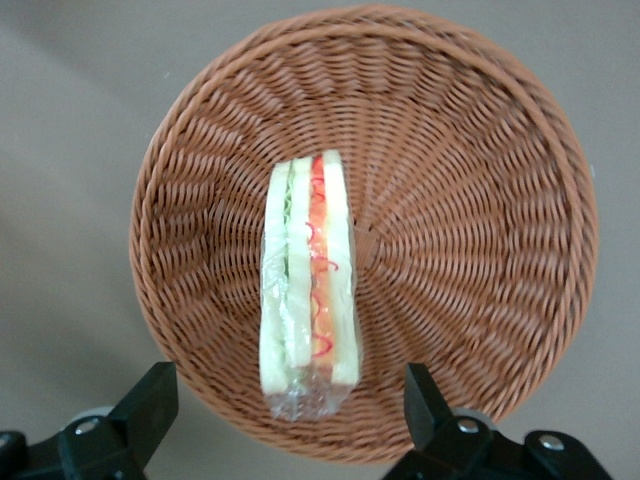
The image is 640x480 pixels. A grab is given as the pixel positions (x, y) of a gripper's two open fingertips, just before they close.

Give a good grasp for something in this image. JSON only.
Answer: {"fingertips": [[230, 324], [396, 322]]}

